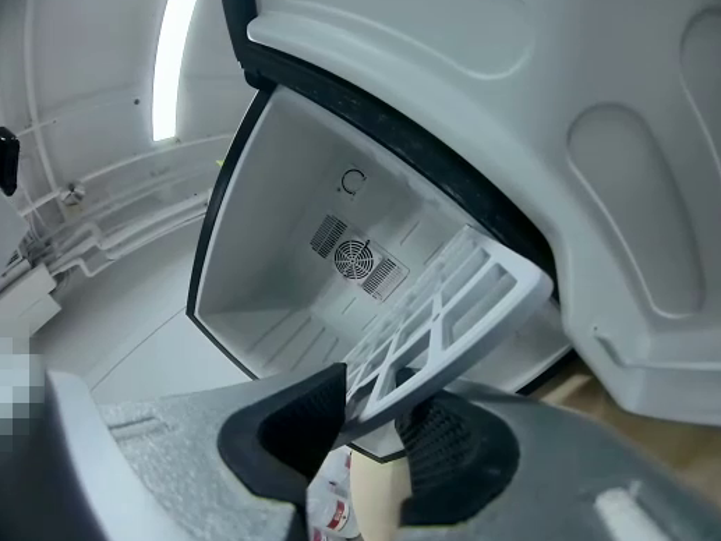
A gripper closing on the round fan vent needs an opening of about 8.2 cm.
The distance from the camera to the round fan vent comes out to 41.5 cm.
